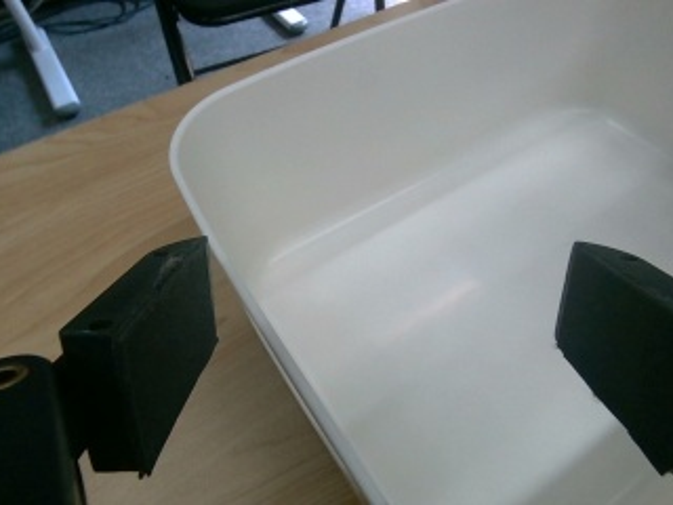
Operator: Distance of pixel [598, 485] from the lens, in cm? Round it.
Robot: 17
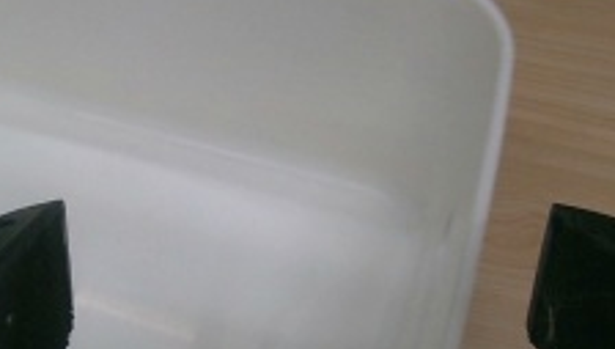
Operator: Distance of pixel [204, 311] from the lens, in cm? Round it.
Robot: 21
